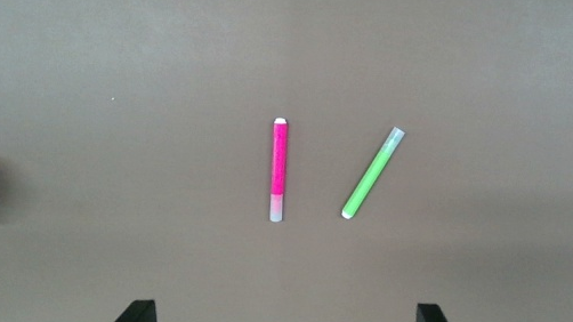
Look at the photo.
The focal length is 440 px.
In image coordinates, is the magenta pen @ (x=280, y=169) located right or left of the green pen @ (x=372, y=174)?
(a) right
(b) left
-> (b)
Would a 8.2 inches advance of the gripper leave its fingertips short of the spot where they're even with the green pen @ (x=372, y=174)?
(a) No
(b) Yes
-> (b)
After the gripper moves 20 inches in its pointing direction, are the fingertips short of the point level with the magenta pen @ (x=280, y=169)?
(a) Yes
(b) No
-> (b)
